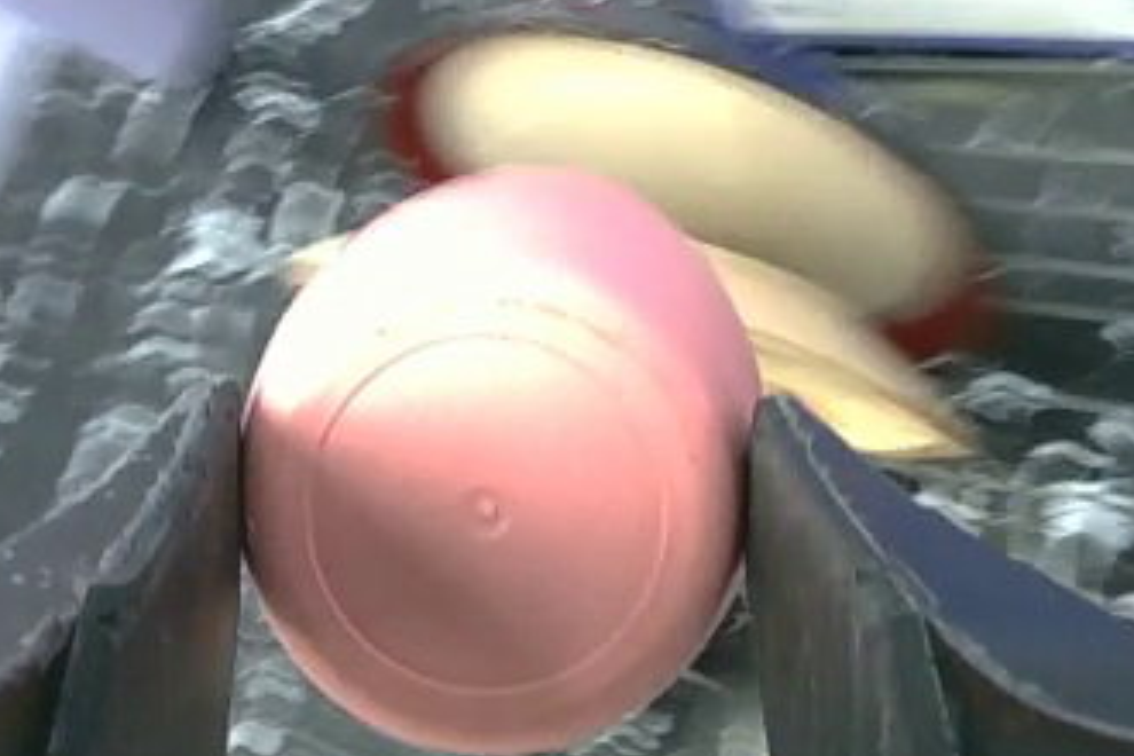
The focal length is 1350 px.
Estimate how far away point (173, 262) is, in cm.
71.0
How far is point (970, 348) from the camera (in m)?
0.465
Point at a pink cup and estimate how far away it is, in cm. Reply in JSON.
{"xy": [506, 400], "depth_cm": 13.2}
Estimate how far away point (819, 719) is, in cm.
10.8
